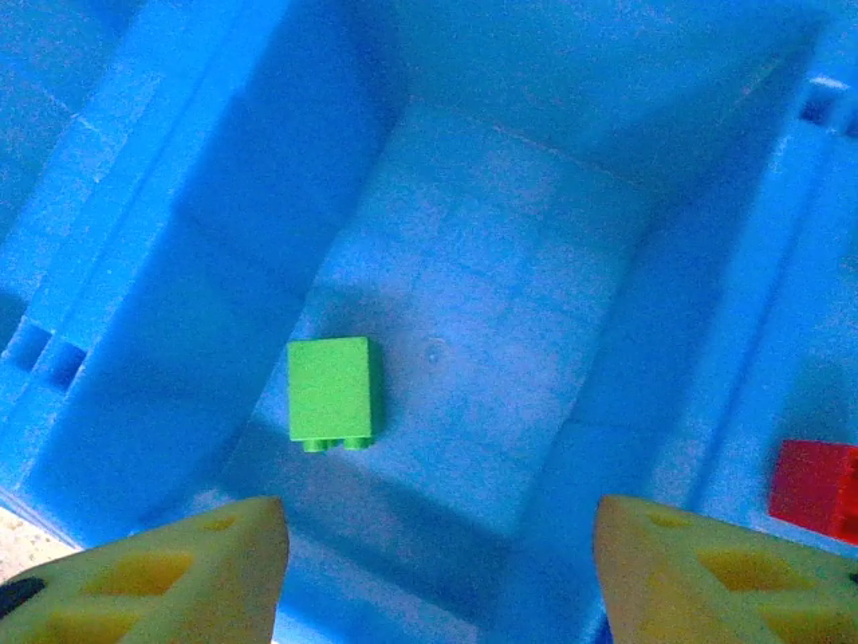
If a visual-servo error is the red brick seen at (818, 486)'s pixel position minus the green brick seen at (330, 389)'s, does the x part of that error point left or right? Right.
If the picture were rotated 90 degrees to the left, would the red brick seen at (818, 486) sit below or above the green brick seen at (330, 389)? Above.
